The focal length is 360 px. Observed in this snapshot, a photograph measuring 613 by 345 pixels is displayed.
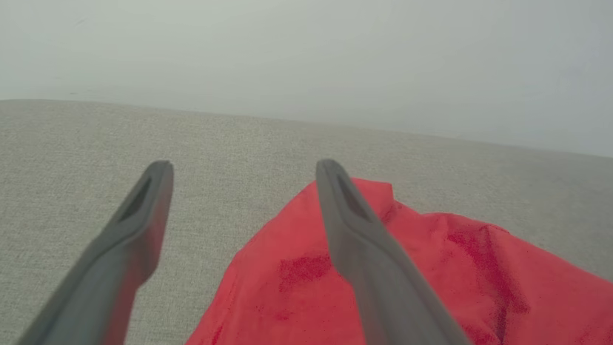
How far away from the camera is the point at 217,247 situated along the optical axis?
0.913ft

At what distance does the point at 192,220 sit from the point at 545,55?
0.650m

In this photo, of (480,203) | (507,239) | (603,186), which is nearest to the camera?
(507,239)

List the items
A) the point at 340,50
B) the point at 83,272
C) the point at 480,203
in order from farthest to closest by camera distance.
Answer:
the point at 340,50
the point at 480,203
the point at 83,272

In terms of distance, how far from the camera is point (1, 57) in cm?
55.3

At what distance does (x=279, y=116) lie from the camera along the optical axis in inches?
26.26

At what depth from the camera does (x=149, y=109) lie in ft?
1.485

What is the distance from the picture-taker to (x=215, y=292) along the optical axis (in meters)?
0.250

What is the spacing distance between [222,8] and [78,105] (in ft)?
0.861

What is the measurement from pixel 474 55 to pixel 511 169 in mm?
257

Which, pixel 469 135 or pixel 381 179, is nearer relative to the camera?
pixel 381 179

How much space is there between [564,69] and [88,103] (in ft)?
2.523

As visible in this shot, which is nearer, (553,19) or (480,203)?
(480,203)

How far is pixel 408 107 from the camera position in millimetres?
680

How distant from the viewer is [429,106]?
2.239ft

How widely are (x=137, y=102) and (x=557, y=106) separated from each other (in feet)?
2.534

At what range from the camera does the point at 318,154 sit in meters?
0.412

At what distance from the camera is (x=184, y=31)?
1.826ft

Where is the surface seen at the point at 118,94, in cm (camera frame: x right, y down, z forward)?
(-34.4, -14.2, 61.4)

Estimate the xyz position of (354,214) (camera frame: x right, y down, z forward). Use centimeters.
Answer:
(1.1, 1.0, 8.7)

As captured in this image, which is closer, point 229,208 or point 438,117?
point 229,208

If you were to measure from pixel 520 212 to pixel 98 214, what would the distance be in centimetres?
39.7

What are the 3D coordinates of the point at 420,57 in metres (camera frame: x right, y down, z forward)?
(0.189, -0.194, 0.622)
